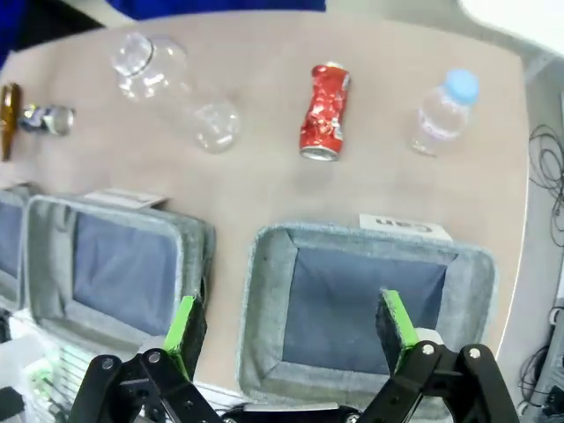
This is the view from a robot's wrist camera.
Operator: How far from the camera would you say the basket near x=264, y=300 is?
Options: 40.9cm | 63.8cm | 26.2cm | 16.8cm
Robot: 40.9cm
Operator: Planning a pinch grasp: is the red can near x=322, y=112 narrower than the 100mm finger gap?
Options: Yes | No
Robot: Yes
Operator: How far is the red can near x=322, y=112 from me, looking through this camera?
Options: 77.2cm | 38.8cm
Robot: 38.8cm
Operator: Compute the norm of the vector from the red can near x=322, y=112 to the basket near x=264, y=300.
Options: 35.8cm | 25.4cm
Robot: 25.4cm
